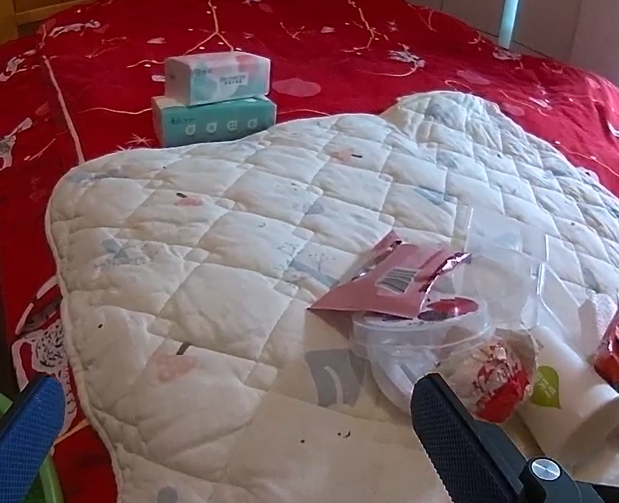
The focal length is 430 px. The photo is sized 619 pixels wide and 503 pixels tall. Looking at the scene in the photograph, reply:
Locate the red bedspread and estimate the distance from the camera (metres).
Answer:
(375, 35), 1.247 metres

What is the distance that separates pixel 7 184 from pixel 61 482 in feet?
1.629

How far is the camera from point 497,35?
1.785 meters

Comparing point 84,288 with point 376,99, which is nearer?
point 84,288

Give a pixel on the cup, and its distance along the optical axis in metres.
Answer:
(567, 406), 0.203 metres

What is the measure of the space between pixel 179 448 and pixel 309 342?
0.104 metres

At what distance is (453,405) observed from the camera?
9.3 cm

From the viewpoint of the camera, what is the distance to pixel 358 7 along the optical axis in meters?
1.423

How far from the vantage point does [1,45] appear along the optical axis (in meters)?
1.107

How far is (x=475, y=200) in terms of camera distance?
47.5cm

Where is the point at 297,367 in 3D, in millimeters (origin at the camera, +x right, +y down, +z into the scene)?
(-6, 70, 254)

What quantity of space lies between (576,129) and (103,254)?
1.016 m

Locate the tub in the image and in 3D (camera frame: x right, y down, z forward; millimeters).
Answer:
(431,343), at (71, 52, 237)

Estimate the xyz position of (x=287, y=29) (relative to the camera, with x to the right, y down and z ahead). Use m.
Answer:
(-0.046, -0.671, 1.187)

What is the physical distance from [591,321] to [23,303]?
52.0 cm

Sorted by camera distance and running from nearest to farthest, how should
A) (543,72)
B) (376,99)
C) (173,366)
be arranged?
(173,366) < (376,99) < (543,72)

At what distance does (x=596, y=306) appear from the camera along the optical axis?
28.5cm

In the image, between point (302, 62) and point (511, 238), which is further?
point (302, 62)

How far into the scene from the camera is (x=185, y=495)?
191mm

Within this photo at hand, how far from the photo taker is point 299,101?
0.663m
